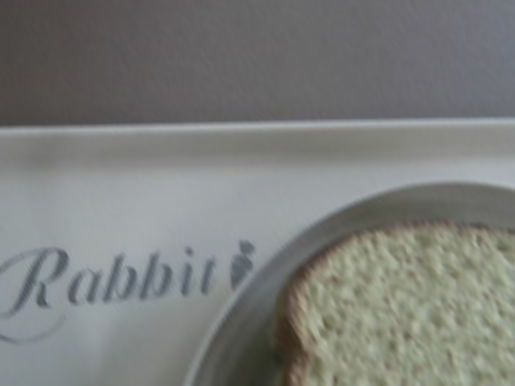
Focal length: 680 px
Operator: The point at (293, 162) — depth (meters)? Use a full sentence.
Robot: The point at (293, 162) sits 0.237 m from the camera.
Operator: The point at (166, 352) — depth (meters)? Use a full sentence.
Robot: From the lens, the point at (166, 352) is about 0.206 m away.
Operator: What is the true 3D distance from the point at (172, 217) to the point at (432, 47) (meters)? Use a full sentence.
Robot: In the real scene, the point at (172, 217) and the point at (432, 47) are separated by 0.125 m, point to point.
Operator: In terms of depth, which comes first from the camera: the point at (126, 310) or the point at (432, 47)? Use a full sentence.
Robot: Of the point at (432, 47) and the point at (126, 310), the one nearer the lens is the point at (126, 310).
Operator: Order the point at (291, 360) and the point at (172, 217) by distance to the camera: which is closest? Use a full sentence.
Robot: Between the point at (291, 360) and the point at (172, 217), the lens is nearest to the point at (291, 360).
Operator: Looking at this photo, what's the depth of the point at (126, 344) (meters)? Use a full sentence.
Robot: The point at (126, 344) is at a depth of 0.203 m.
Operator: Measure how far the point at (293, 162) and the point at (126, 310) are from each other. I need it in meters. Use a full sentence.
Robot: The distance of the point at (293, 162) from the point at (126, 310) is about 0.077 m.
